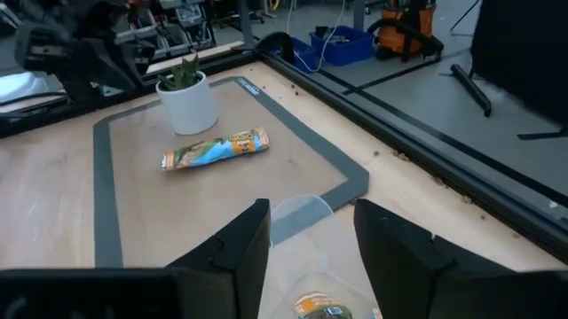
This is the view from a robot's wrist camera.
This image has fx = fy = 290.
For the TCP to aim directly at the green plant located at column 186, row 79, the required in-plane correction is 15.6 centimetres to the left and 2.2 centimetres up.
